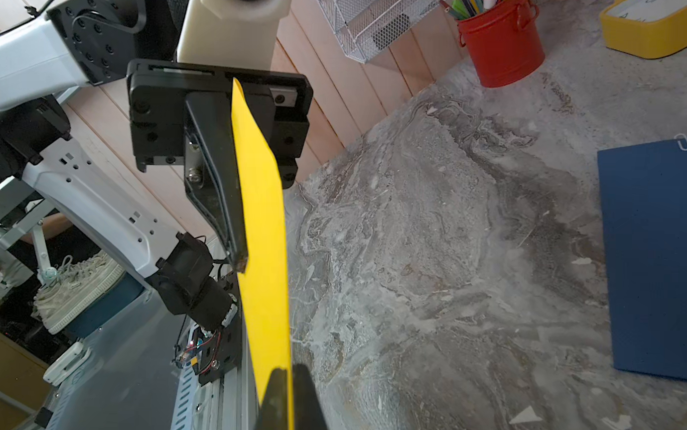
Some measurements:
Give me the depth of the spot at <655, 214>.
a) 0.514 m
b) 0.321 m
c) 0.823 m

b

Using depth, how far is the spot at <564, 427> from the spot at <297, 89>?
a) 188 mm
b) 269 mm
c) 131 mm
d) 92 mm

b

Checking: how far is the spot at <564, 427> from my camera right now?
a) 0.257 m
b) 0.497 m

a

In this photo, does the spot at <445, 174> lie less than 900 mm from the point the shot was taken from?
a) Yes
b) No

a

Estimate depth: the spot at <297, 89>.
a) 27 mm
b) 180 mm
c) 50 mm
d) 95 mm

b

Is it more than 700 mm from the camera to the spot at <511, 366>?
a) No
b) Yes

a

